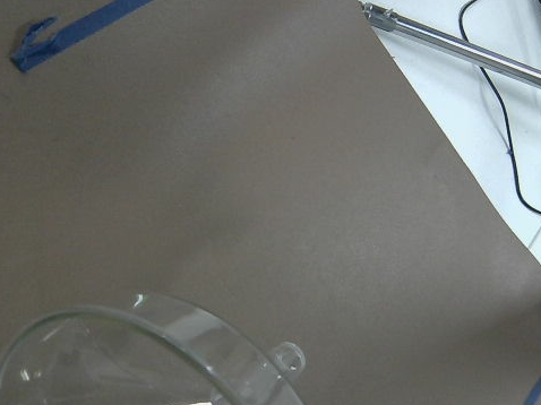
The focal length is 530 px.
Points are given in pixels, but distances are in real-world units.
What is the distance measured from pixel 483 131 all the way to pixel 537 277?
0.222m

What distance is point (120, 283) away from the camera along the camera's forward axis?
273 mm

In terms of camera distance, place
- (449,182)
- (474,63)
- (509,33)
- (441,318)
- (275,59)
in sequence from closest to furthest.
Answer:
(275,59), (441,318), (449,182), (474,63), (509,33)

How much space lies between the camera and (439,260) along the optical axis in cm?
37.9

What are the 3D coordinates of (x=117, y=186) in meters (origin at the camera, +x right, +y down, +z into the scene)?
(-0.081, -0.009, 0.281)

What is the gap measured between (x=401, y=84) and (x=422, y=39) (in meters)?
0.176

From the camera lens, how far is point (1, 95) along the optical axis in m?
0.262

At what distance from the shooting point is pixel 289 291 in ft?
1.041

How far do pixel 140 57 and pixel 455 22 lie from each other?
0.439 m

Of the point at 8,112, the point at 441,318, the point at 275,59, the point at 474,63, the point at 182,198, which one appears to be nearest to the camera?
the point at 8,112

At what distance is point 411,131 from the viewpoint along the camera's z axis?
0.387 meters

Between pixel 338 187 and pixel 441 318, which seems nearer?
pixel 338 187

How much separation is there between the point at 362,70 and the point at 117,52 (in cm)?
17.2

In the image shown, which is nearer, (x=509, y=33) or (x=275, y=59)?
(x=275, y=59)

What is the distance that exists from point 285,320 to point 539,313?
0.232 metres

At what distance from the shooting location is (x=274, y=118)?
334mm

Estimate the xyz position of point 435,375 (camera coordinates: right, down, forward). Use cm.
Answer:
(11.3, 11.9, 35.9)

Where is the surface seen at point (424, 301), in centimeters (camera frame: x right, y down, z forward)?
(10.8, 6.9, 36.6)

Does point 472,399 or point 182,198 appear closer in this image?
point 182,198

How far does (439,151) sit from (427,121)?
0.080 ft

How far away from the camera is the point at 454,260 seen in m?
0.386

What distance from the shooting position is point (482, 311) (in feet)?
1.280

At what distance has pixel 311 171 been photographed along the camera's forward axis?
0.340 m
